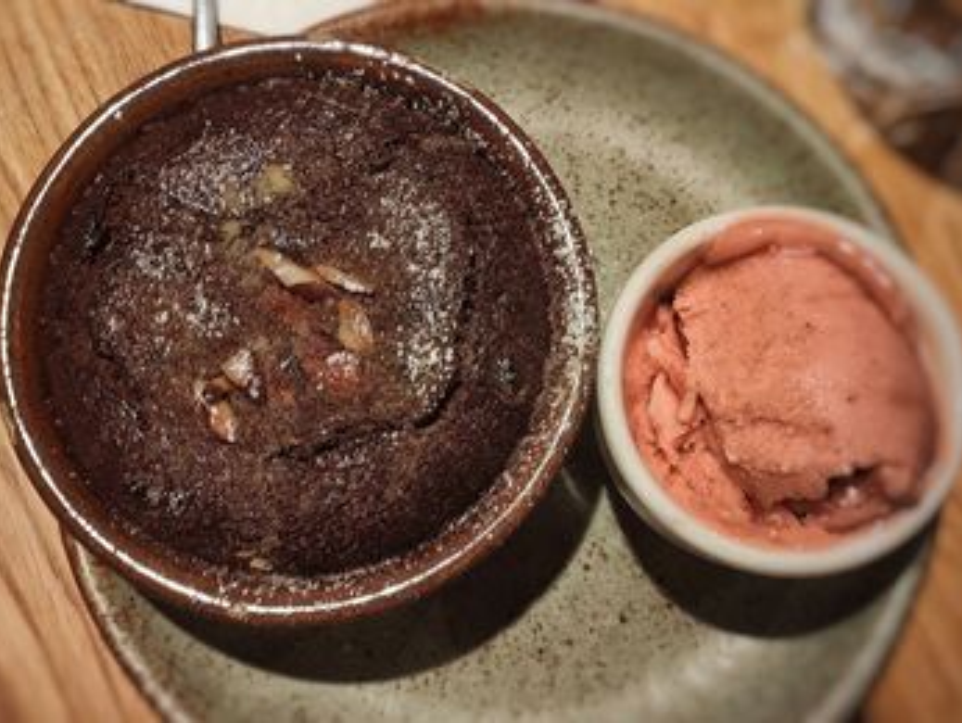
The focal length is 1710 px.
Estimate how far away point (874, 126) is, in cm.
39.4
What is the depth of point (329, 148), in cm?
35.4
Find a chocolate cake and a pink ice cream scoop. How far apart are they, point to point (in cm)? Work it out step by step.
Chocolate cake: pixel (298, 323), depth ~ 34.4 cm
Pink ice cream scoop: pixel (782, 387), depth ~ 35.0 cm
Gap in the image plane ~ 10.0 cm
Depth gap = 35.0 - 34.4 = 0.6 cm
Distance = sqrt(gap in the image plane**2 + depth gap**2) = sqrt(10.0**2 + 0.6**2) = 10.0 cm
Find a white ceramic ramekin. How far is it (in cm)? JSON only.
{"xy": [699, 529], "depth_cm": 34.5}
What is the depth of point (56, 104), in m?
0.406
